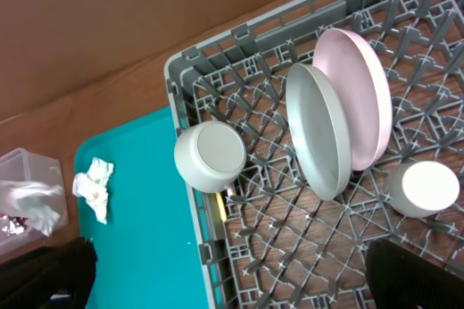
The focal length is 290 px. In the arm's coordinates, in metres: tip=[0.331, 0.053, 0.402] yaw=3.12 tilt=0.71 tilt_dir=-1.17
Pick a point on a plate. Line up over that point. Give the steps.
Plate: pixel (346, 60)
Where the gripper would land: (312, 217)
Gap right in the picture ≈ 0.060 m
Gap up in the picture ≈ 0.200 m
Picture right, in the arm's axes = (cos(yaw), sin(yaw)) = (cos(3.12), sin(3.12)) = (-1.000, 0.022)
Picture up, in the arm's axes = (-sin(yaw), cos(yaw)) = (-0.022, -1.000)
Move = gap right × picture right + gap up × picture up = 0.060 × (-1.000, 0.022) + 0.200 × (-0.022, -1.000) = (-0.064, -0.199) m
Target = tip + move = (0.331, 0.053) + (-0.064, -0.199) = (0.267, -0.146) m
Distance to move = √((-0.064)² + (-0.199)²) = 0.209 m
Lined up to begin with (within 0.02 m)? 0.209 ≥ 0.02, so no
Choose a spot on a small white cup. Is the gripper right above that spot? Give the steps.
Small white cup: pixel (422, 183)
Where the gripper would land: (312, 217)
Gap right in the picture ≈ 0.132 m
Gap up in the picture ≈ 0.043 m
Picture right, in the arm's axes = (cos(yaw), sin(yaw)) = (cos(3.12), sin(3.12)) = (-1.000, 0.022)
Picture up, in the arm's axes = (-sin(yaw), cos(yaw)) = (-0.022, -1.000)
Move = gap right × picture right + gap up × picture up = 0.132 × (-1.000, 0.022) + 0.043 × (-0.022, -1.000) = (-0.133, -0.040) m
Target = tip + move = (0.331, 0.053) + (-0.133, -0.040) = (0.198, 0.013) m
Distance to move = √((-0.133)² + (-0.040)²) = 0.139 m
Lined up (within 0.02 m)? 0.139 ≥ 0.02, so no
